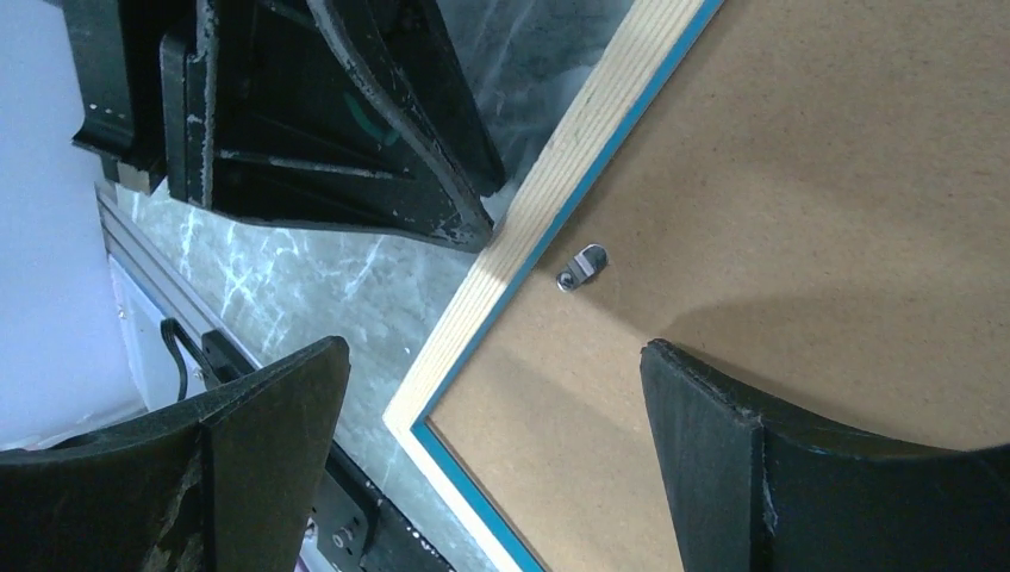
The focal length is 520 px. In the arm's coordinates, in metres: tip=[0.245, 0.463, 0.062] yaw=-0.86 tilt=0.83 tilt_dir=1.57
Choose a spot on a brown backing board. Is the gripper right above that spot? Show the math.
Brown backing board: at (793, 211)
Going straight down, the gripper lands at: (564, 310)
Error right in the image ≈ 0.063 m
Error up in the image ≈ 0.042 m
Image right, in the arm's axes = (cos(yaw), sin(yaw)) = (cos(-0.86), sin(-0.86)) = (0.652, -0.758)
Image up, in the arm's axes = (-sin(yaw), cos(yaw)) = (0.758, 0.652)
Move = error right × image right + error up × image up = 0.063 × (0.652, -0.758) + 0.042 × (0.758, 0.652) = (0.073, -0.020) m
New position = tip + move = (0.245, 0.463) + (0.073, -0.020) = (0.318, 0.443) m
Distance to move = √(0.073² + (-0.020)²) = 0.076 m
Lined up (within 0.02 m)? 0.076 ≥ 0.02, so no
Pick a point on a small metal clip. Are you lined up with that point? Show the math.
Small metal clip: at (587, 265)
Going straight down, the gripper lands at: (564, 310)
Error right in the image ≈ 0.009 m
Error up in the image ≈ 0.018 m
Image right, in the arm's axes = (cos(yaw), sin(yaw)) = (cos(-0.86), sin(-0.86)) = (0.652, -0.758)
Image up, in the arm's axes = (-sin(yaw), cos(yaw)) = (0.758, 0.652)
Move = error right × image right + error up × image up = 0.009 × (0.652, -0.758) + 0.018 × (0.758, 0.652) = (0.020, 0.005) m
New position = tip + move = (0.245, 0.463) + (0.020, 0.005) = (0.265, 0.468) m
Distance to move = √(0.020² + 0.005²) = 0.021 m
Lined up (within 0.02 m)? 0.021 ≥ 0.02, so no
